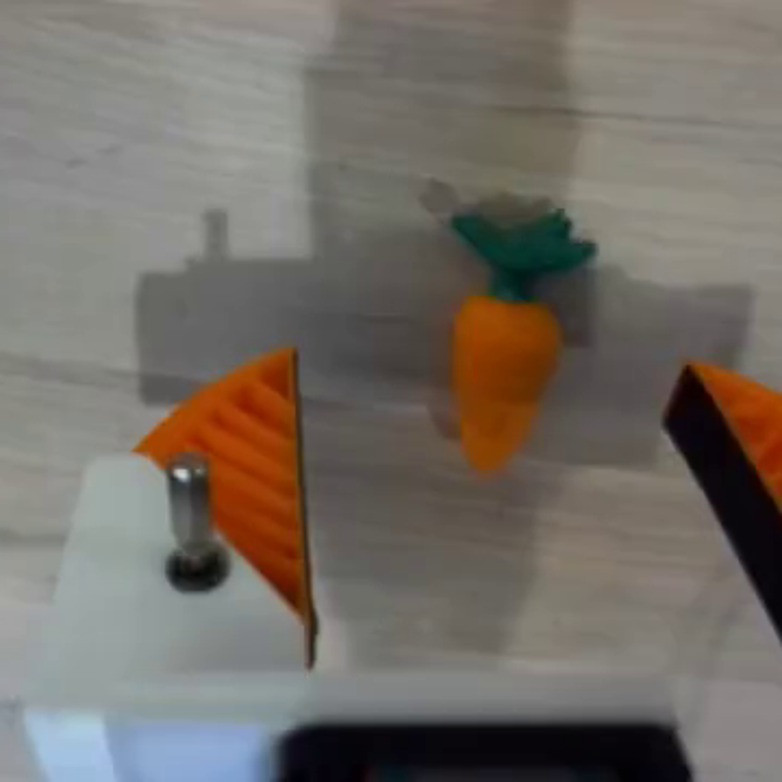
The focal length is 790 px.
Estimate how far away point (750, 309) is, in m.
0.234
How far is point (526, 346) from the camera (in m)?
0.212
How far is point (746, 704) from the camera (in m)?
0.286
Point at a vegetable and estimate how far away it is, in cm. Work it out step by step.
Pixel: (509, 339)
Opposite edges: (523, 224), (526, 434)
Span in pixels = √((526 − 523)² + (434 − 224)²) = 210 px
True span ≈ 5.9 cm
Depth = focal length × true span / span in pixels = 790 × 5.9 / 210 = 22.2 cm
